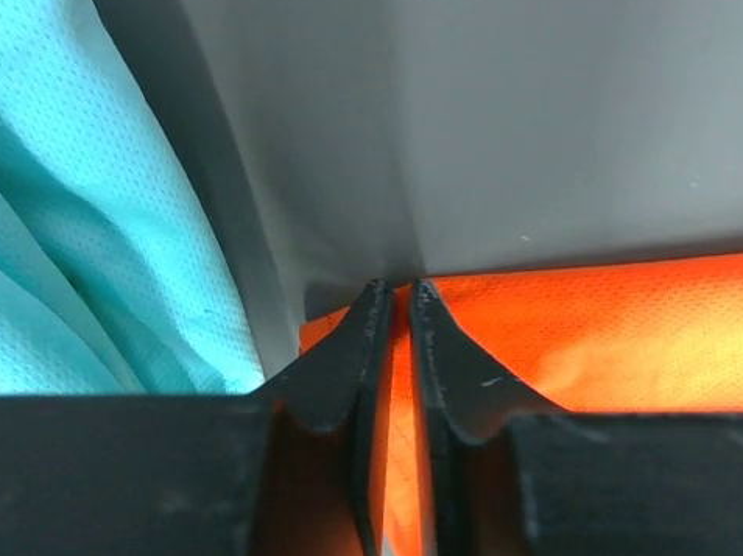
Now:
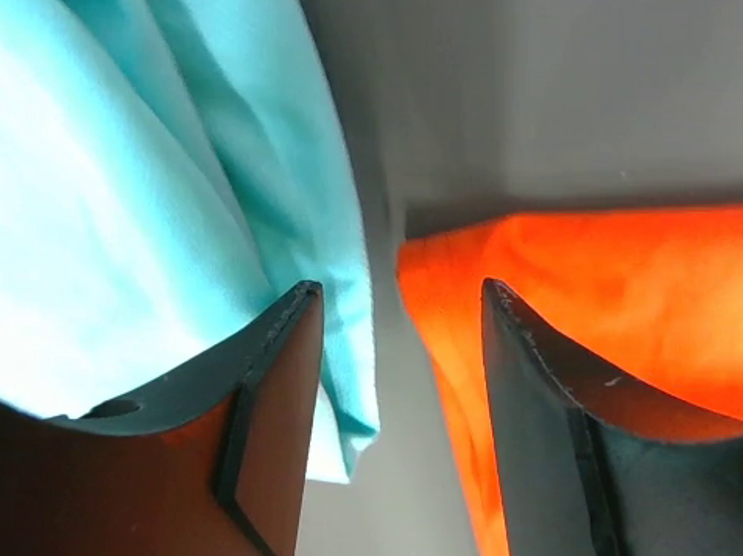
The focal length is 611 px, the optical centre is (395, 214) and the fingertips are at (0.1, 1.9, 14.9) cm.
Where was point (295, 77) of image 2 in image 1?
[142, 168]
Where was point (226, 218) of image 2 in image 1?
[68, 337]
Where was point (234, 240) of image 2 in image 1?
[82, 358]
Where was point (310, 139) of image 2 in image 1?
[171, 233]
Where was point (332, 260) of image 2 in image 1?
[215, 355]
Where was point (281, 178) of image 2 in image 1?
[140, 276]
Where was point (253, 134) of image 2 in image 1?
[98, 234]
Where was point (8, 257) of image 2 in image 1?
out of view
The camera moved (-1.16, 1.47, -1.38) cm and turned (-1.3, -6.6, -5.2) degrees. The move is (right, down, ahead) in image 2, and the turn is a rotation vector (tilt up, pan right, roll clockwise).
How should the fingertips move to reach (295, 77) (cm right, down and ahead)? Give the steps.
Same point in image 1: (142, 168)
Lens distortion: small
With the camera's turn undone = (142, 168) rotated by (1.3, 6.6, 5.2) degrees = (226, 137)
Disparity in x = 226 - 295 = -69 px
Pixels from centre = 226 - 395 = -169 px
Depth = (focal length × move right - pixels from centre × move ahead) / disparity = (611 × (-1.16) - (-169) × (-1.38)) / (-69) = (-708.76 - 233.22) / (-69) = -941.98 / (-69) = 13.7 cm
Right of the camera = (x - centre x) × depth / focal length = (295 - 395) × 13.7 / 611 = -2.2 cm
Down from the camera = (y - centre y) × depth / focal length = (77 - 214) × 13.7 / 611 = -3.1 cm
Offset = (right, down, depth) - fingertips = (-2.2, -3.1, 13.7) - (0.1, 1.9, 14.9) = (-2.3, -5.0, -1.2) cm
Between the fingers? no
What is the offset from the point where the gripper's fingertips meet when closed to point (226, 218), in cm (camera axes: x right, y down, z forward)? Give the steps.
Same point in image 1: (68, 337)
Lens distortion: small
With the camera's turn undone = (68, 337) rotated by (1.3, 6.6, 5.2) degrees = (146, 291)
Disparity in x = 146 - 226 = -80 px
Pixels from centre = 146 - 395 = -249 px
Depth = (focal length × move right - pixels from centre × move ahead) / disparity = (611 × (-1.16) - (-249) × (-1.38)) / (-80) = (-708.76 - 343.62) / (-80) = -1052.38 / (-80) = 13.2 cm
Right of the camera = (x - centre x) × depth / focal length = (226 - 395) × 13.2 / 611 = -3.7 cm
Down from the camera = (y - centre y) × depth / focal length = (218 - 214) × 13.2 / 611 = 0.1 cm
Offset = (right, down, depth) - fingertips = (-3.7, 0.1, 13.2) - (0.1, 1.9, 14.9) = (-3.8, -1.8, -1.7) cm
Between the fingers? no
